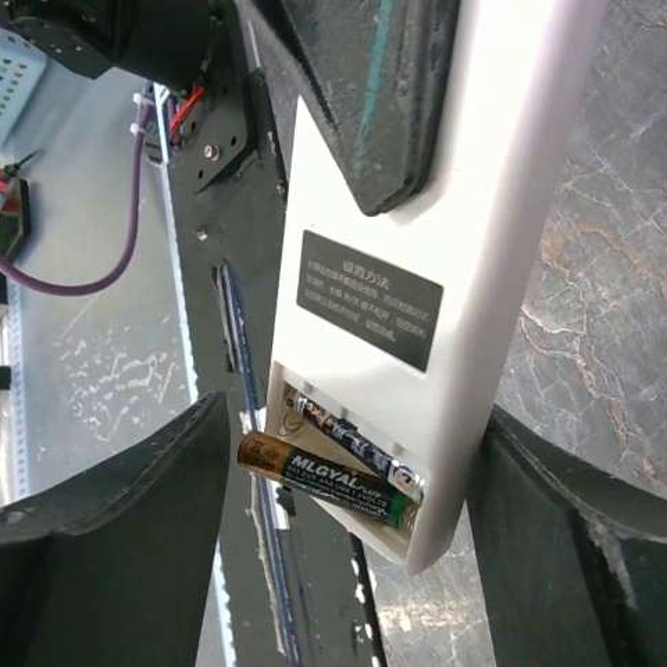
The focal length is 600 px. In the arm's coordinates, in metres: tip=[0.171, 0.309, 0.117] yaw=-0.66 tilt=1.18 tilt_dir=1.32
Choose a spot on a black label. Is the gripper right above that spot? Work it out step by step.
Black label: at (370, 299)
Going straight down, the gripper lands at: (343, 402)
Error right in the image ≈ 0.030 m
Error up in the image ≈ 0.020 m
Image right, in the arm's axes = (cos(yaw), sin(yaw)) = (cos(-0.66), sin(-0.66)) = (0.790, -0.613)
Image up, in the arm's axes = (-sin(yaw), cos(yaw)) = (0.613, 0.790)
Move = error right × image right + error up × image up = 0.030 × (0.790, -0.613) + 0.020 × (0.613, 0.790) = (0.036, -0.003) m
Goal = tip + move = (0.171, 0.309) + (0.036, -0.003) = (0.207, 0.306) m
Length of the move = √(0.036² + (-0.003)²) = 0.036 m
Lined up (within 0.02 m)? 0.036 ≥ 0.02, so no
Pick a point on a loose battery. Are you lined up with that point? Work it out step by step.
Loose battery: at (327, 480)
Going straight down, the gripper lands at: (343, 402)
Error right in the image ≈ 0.004 m
Error up in the image ≈ -0.017 m
Image right, in the arm's axes = (cos(yaw), sin(yaw)) = (cos(-0.66), sin(-0.66)) = (0.790, -0.613)
Image up, in the arm's axes = (-sin(yaw), cos(yaw)) = (0.613, 0.790)
Move = error right × image right + error up × image up = 0.004 × (0.790, -0.613) + (-0.017) × (0.613, 0.790) = (-0.007, -0.016) m
Goal = tip + move = (0.171, 0.309) + (-0.007, -0.016) = (0.164, 0.293) m
Length of the move = √((-0.007)² + (-0.016)²) = 0.017 m
Lined up (within 0.02 m)? 0.017 < 0.02, so yes
